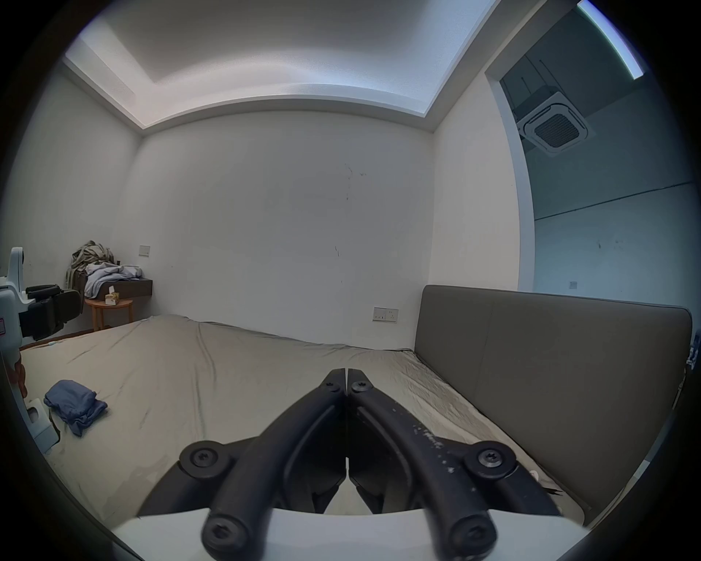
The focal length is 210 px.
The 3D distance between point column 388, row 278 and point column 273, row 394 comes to 1.0 m.
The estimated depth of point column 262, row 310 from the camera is 1.4 m.
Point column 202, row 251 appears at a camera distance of 1.3 m.
